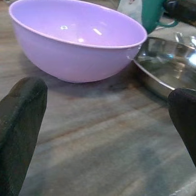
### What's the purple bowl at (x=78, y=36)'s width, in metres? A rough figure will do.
approx. 0.12 metres

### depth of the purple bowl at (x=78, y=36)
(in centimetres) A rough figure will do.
approx. 26 centimetres

